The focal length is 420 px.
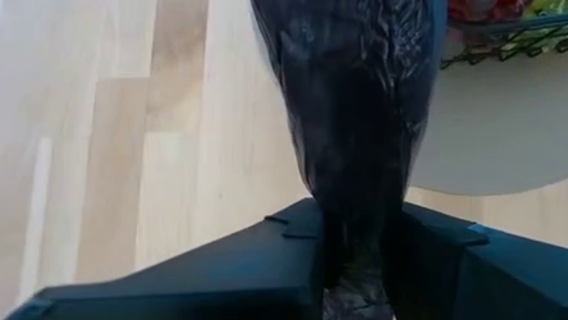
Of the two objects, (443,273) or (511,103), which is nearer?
(443,273)

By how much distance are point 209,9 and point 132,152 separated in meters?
0.147

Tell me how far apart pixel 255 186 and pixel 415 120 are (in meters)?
0.279

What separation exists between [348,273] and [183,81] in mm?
317

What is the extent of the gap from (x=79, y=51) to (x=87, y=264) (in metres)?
0.190

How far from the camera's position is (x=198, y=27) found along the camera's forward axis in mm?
386

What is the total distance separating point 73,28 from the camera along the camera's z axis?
39.9cm

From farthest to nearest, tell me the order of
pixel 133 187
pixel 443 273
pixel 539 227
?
pixel 133 187, pixel 539 227, pixel 443 273

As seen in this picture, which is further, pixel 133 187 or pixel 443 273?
pixel 133 187

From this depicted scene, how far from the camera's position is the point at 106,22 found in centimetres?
39.6

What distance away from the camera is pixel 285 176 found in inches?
13.88

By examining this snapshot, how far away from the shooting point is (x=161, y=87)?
0.380 m

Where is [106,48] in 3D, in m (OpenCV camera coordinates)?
(-0.161, -0.103, 0.392)

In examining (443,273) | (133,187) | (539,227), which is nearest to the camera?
(443,273)

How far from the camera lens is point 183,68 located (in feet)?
1.250

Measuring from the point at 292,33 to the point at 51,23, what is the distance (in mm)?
409

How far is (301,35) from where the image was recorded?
0.236ft

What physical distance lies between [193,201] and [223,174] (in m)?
0.033

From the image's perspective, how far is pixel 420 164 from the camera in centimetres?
33.9

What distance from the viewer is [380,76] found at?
0.075 m

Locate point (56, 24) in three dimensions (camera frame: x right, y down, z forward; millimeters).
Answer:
(-210, -126, 402)

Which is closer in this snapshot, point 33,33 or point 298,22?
point 298,22

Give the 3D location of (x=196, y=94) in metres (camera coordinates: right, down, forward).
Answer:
(-0.077, -0.059, 0.375)
